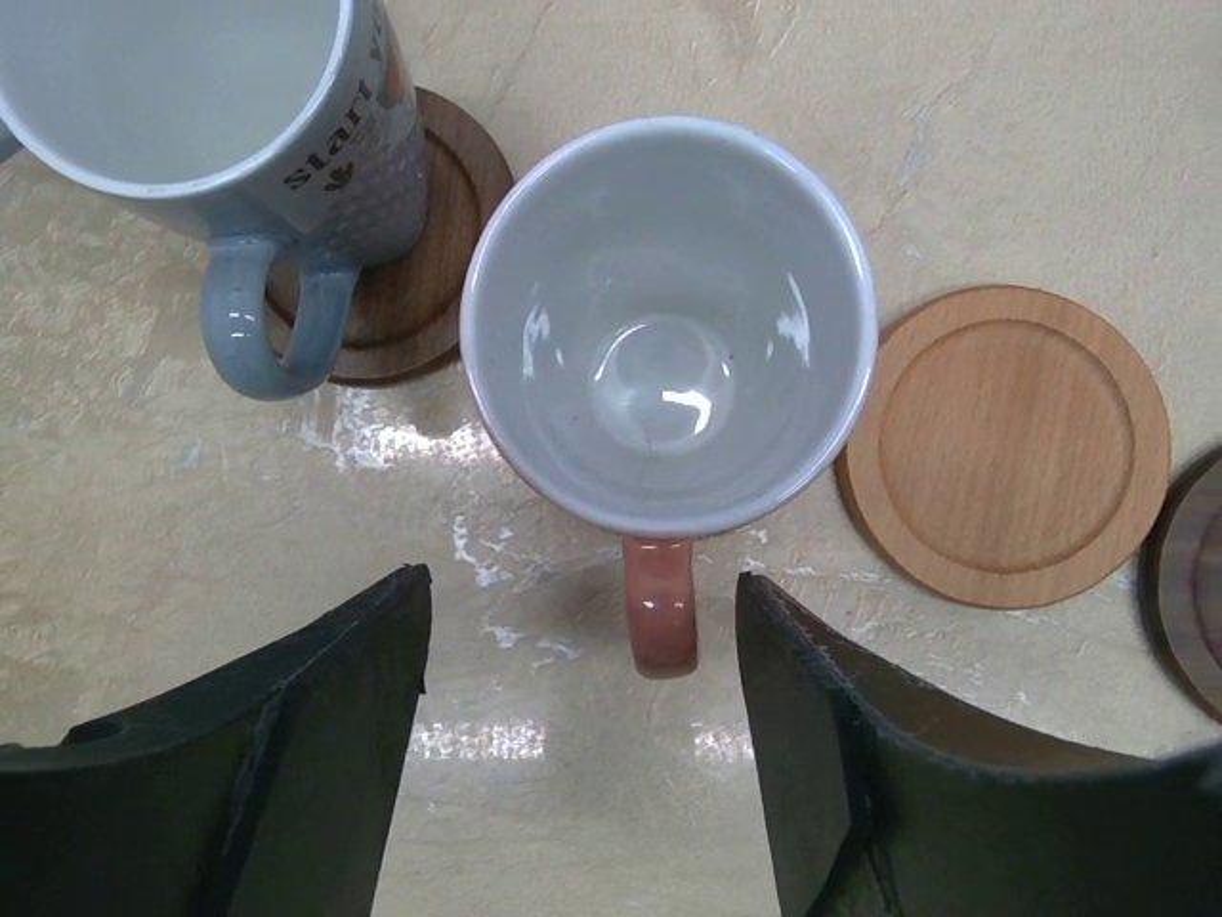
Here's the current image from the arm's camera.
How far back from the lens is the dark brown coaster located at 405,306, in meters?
0.213 m

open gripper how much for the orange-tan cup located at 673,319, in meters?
0.065 m

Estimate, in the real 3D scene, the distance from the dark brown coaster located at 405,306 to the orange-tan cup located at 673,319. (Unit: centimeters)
7.7 cm

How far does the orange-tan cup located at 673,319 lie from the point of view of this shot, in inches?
8.0 in

